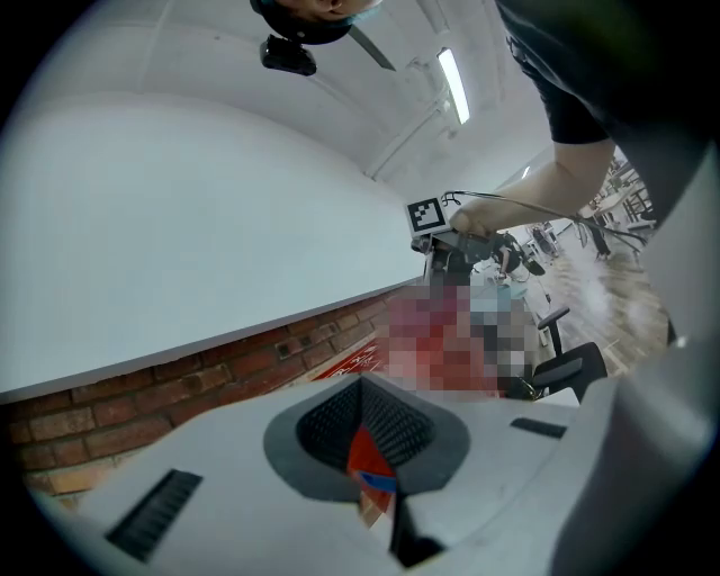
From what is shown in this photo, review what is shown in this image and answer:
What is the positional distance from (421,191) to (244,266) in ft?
11.357

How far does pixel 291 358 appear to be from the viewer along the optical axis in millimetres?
450

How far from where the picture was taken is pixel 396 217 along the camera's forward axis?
1.545 meters

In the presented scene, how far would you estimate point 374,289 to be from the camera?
25.30 inches

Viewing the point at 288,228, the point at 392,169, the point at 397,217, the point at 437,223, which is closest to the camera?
the point at 437,223

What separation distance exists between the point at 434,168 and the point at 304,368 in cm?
349.8

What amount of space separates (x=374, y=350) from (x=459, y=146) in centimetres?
362.0

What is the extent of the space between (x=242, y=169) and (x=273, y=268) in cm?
47.6

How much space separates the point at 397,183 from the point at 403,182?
12.2 cm

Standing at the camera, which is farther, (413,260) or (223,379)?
(413,260)

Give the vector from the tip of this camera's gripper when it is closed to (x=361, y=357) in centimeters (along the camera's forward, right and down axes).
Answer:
(14.5, 0.1, 5.3)

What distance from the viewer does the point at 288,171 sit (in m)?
0.698

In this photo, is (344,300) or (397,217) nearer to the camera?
(344,300)

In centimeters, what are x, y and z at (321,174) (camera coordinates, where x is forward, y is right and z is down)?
(93.1, -21.9, -71.9)

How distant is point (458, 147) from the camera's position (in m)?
2.147

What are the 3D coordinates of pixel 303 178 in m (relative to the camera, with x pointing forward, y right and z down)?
(0.755, -0.271, -0.571)

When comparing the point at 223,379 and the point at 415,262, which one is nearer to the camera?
the point at 223,379

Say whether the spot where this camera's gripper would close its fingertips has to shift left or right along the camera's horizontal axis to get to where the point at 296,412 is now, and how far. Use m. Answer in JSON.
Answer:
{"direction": "left", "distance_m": 0.034}

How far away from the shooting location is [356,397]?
0.309 ft

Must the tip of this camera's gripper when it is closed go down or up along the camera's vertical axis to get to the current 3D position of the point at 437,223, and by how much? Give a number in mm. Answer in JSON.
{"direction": "up", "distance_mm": 160}

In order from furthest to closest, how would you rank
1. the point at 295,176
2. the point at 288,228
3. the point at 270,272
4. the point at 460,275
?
the point at 295,176 > the point at 288,228 > the point at 270,272 > the point at 460,275

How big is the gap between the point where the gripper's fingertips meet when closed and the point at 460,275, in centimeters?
27.9

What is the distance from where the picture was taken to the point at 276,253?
42.3 cm

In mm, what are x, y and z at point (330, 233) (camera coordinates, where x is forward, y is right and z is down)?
(647, -103, -223)

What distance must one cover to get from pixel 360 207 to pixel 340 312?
2.432ft

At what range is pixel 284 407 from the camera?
0.065 metres

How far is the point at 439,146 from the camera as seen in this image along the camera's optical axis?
2.126 meters
